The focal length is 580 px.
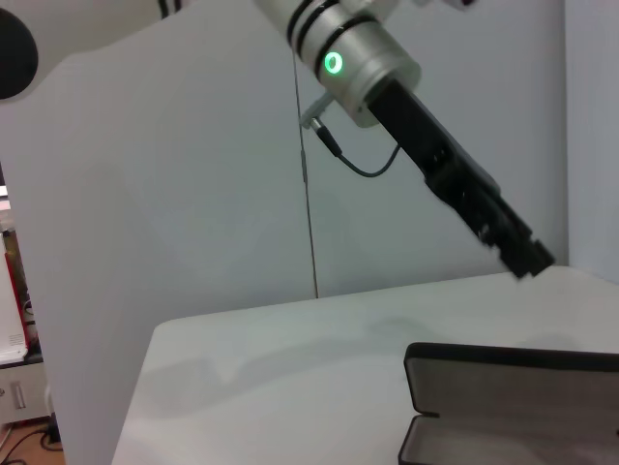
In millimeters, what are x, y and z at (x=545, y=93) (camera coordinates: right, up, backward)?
(310, 190, -799)

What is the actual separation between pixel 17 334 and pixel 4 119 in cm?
156.2

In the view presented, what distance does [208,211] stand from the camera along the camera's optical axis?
79.3cm

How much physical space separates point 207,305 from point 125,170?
215mm

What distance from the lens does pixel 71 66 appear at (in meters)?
0.728

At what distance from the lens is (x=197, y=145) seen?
770 mm

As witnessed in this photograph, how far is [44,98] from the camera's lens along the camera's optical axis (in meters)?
0.734

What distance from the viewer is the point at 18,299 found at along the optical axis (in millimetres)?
2047

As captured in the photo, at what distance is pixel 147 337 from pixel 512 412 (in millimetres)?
553

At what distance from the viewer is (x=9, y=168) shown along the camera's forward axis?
0.751 metres

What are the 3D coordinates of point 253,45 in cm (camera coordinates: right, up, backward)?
(-7.9, 24.0, -74.8)

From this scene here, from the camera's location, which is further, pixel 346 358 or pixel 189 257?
pixel 189 257

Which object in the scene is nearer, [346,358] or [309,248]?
[346,358]

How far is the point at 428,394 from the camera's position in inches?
17.16

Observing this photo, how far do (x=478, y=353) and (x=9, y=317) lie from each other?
203.0 cm

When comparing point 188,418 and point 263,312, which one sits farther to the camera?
point 263,312

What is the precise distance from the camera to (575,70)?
75.6cm

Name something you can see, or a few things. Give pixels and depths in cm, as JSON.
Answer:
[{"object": "case", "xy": [513, 363], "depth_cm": 39.7}]
